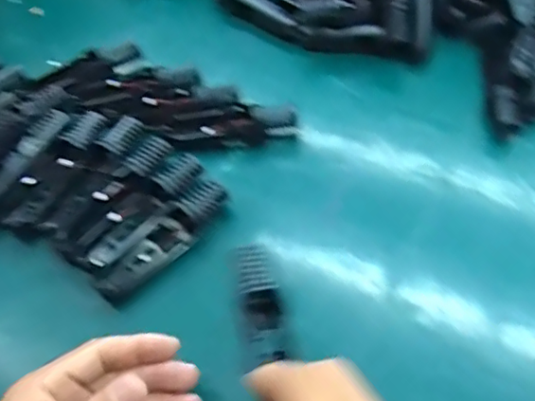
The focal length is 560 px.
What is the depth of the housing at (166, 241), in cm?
44.1
